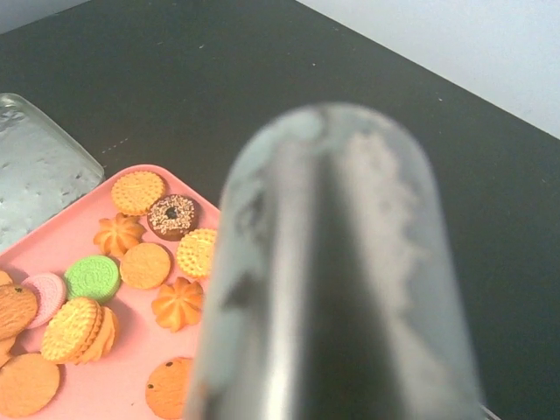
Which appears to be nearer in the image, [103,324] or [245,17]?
[103,324]

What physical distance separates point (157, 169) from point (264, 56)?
0.24 m

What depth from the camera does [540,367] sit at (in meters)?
0.30

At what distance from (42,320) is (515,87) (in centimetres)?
57.5

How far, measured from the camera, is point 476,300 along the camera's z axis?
330 mm

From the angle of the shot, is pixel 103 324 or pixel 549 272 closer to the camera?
pixel 103 324

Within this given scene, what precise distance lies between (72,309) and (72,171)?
0.511ft

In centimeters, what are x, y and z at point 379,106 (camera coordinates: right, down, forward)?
(12.6, -13.1, 47.0)

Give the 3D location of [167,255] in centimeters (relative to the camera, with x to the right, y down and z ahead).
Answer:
(-9.6, 3.9, 33.1)

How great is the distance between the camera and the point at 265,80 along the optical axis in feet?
1.59

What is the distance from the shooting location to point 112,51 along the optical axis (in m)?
0.50

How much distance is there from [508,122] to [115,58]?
0.51 m

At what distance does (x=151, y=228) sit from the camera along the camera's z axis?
342mm

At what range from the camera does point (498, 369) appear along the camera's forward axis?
0.974 feet

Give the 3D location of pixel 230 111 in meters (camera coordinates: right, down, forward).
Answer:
(-0.057, -0.115, 0.449)

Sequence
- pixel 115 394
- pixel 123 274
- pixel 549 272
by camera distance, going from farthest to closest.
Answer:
pixel 549 272
pixel 123 274
pixel 115 394

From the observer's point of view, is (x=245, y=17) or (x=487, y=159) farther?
(x=245, y=17)

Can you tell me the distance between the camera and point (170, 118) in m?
0.44

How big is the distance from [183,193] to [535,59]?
0.44m

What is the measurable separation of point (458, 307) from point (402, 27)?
40.5 cm

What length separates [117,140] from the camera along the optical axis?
41.5cm

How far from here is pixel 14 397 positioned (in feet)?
0.87

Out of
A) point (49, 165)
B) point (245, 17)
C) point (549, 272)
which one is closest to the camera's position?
point (549, 272)
